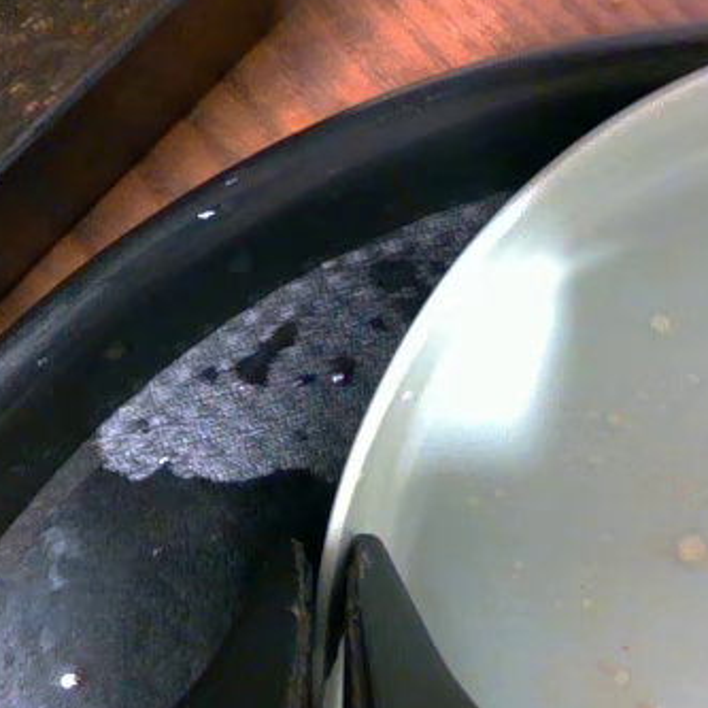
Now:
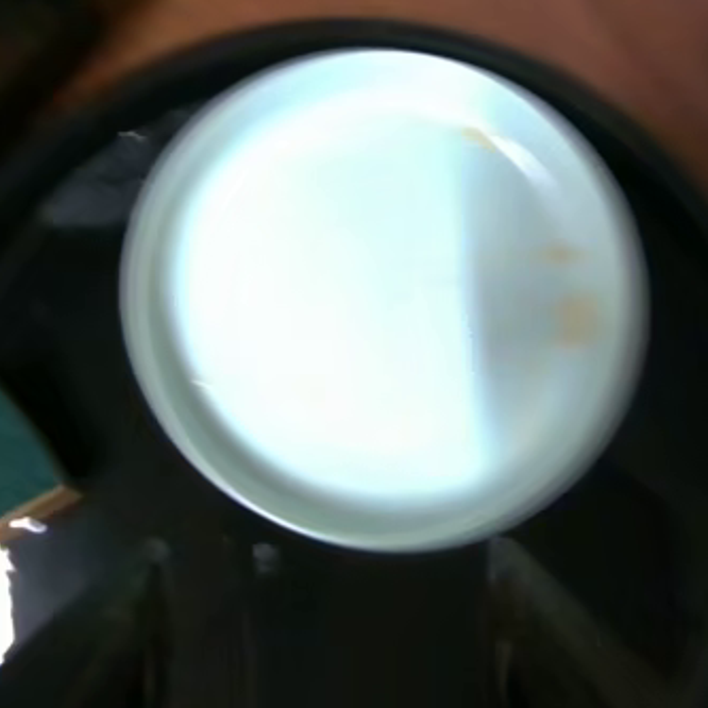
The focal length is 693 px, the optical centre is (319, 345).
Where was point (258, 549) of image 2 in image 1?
out of view
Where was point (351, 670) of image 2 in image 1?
out of view
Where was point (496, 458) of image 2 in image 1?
out of view
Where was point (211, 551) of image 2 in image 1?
out of view
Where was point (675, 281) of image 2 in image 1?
out of view
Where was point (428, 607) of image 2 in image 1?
out of view
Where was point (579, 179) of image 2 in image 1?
out of view
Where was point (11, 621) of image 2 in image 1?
out of view
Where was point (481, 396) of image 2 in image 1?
out of view
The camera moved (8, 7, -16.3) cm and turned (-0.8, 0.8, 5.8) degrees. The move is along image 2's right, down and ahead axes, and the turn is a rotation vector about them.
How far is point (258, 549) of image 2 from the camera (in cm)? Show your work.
Same point in image 1: out of view, so can't triangulate
Estimated depth ≈ 27.3 cm
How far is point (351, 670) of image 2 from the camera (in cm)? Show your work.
Same point in image 1: out of view, so can't triangulate
Estimated depth ≈ 27.1 cm
